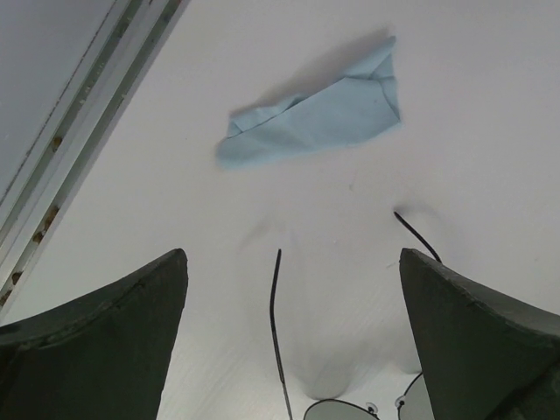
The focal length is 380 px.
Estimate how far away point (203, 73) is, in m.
0.281
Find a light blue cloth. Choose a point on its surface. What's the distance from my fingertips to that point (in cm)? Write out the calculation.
Where the fingertips would meet: at (293, 257), depth ~ 14.9 cm
Light blue cloth: at (335, 118), depth ~ 27.9 cm
Forward = object depth - fingertip depth = 27.9 - 14.9 = 13.0 cm
Right of the fingertips ~ 2.9 cm
Down from the fingertips ~ -8.7 cm
Distance = sqrt(forward**2 + right**2 + down**2) = sqrt(13.0**2 + 2.9**2 + (-8.7)**2) = 15.9 cm
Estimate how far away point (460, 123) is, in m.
0.292
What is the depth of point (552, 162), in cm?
29.9
